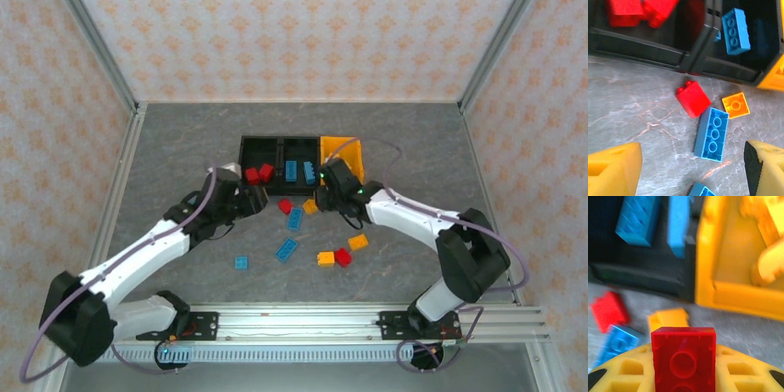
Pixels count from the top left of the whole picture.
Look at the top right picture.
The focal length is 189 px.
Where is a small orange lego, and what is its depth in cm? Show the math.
Pixel: (735, 105)
Opposite edges: (724, 109), (747, 102)
Span in pixels = √((747 - 724)² + (109 - 102)²) = 24 px
Physical span ≈ 3.3 cm
Distance from the camera = focal length × physical span / span in pixels = 189 × 3.3 / 24 = 26.0 cm
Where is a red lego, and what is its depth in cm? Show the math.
Pixel: (693, 99)
Opposite edges: (682, 105), (703, 90)
Span in pixels = √((703 - 682)² + (105 - 90)²) = 26 px
Physical span ≈ 3.5 cm
Distance from the camera = focal length × physical span / span in pixels = 189 × 3.5 / 26 = 25.4 cm
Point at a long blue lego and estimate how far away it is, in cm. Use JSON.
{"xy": [712, 133], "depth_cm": 25.1}
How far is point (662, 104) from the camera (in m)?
0.238
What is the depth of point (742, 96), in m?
0.268
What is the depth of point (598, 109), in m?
0.202
